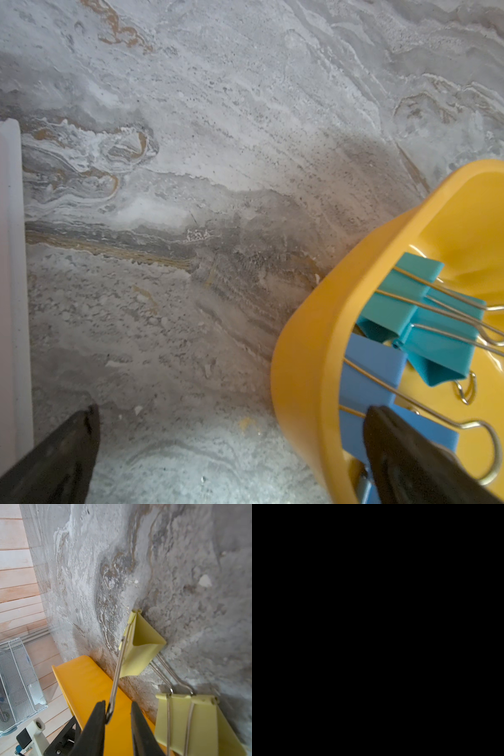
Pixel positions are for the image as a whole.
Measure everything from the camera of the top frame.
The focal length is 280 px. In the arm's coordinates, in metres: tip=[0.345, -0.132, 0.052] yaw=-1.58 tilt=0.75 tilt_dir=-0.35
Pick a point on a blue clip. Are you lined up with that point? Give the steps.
Blue clip: at (374, 370)
Where the gripper would land if lowered vertically: (209, 389)
Gap right in the picture ≈ 0.071 m
Gap up in the picture ≈ 0.009 m
Picture right, in the arm's axes = (cos(yaw), sin(yaw)) = (cos(-1.58), sin(-1.58)) = (-0.009, -1.000)
Picture up, in the arm's axes = (-sin(yaw), cos(yaw)) = (1.000, -0.009)
Move = gap right × picture right + gap up × picture up = 0.071 × (-0.009, -1.000) + 0.009 × (1.000, -0.009) = (0.008, -0.071) m
New position = tip + move = (0.345, -0.132) + (0.008, -0.071) = (0.353, -0.203) m
Length of the move = √(0.008² + (-0.071)²) = 0.071 m
Lined up (within 0.02 m)? 0.071 ≥ 0.02, so no
